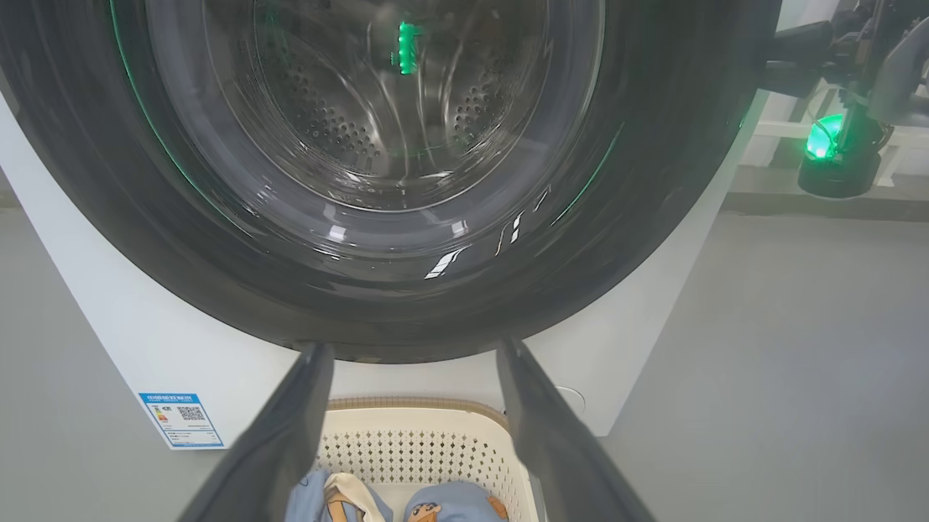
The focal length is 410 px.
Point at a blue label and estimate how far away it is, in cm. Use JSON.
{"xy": [181, 419], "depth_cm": 49.0}
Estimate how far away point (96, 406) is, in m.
0.604
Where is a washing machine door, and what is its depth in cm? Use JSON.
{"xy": [101, 195], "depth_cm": 29.0}
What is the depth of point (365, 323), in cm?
36.9
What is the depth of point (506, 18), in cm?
28.8
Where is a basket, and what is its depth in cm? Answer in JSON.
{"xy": [428, 438], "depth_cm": 47.5}
